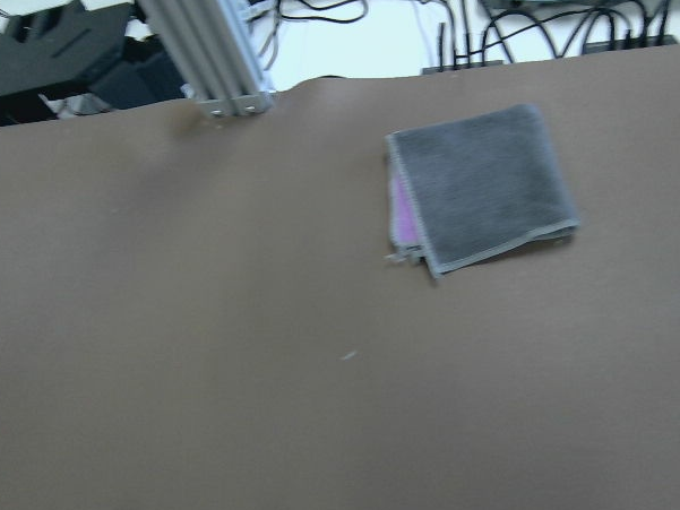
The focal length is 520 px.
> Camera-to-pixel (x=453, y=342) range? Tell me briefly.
The camera is 35.3 centimeters from pixel (x=453, y=342).
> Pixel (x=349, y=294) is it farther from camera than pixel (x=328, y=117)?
No
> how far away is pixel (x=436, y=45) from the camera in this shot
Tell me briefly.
Somewhere near 63.4 centimeters.
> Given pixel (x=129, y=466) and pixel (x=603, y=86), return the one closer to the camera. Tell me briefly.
Should be pixel (x=129, y=466).
